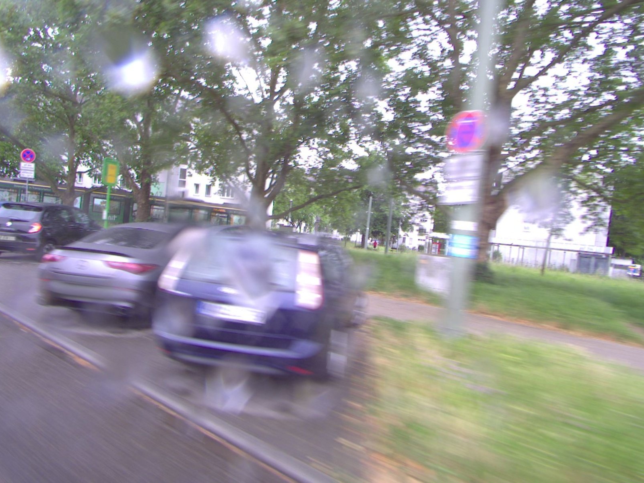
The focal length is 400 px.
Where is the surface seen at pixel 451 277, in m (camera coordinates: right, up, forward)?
(3.20, -0.85, 9.72)

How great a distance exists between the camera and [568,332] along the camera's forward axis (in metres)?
7.65

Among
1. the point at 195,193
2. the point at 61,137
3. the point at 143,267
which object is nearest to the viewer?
the point at 143,267

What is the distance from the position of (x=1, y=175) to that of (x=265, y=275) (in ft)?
174

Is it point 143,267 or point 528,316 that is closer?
point 143,267

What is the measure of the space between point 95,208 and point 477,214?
38.1m

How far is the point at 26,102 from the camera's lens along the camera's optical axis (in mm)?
27888

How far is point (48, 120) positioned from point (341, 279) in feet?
129

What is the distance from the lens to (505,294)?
10.0 metres

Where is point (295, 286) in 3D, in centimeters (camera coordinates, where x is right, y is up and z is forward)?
(-24, -39, 359)

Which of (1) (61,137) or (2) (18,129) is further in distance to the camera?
(1) (61,137)

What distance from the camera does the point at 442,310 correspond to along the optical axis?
8744 mm

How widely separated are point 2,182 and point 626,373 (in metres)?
44.8

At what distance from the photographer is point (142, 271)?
5.40 metres

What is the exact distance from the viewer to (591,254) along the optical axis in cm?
4580

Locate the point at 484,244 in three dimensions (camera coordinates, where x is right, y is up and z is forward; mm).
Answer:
(5108, -97, 12299)

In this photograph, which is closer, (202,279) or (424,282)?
(202,279)

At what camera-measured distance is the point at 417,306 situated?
8.99 meters

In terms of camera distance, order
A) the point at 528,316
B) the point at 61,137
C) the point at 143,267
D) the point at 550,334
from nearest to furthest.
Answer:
the point at 143,267, the point at 550,334, the point at 528,316, the point at 61,137

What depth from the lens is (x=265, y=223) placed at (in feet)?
62.1

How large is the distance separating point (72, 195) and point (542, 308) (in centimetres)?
3242

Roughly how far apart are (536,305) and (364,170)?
46.2 ft

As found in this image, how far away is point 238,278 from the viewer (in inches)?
140
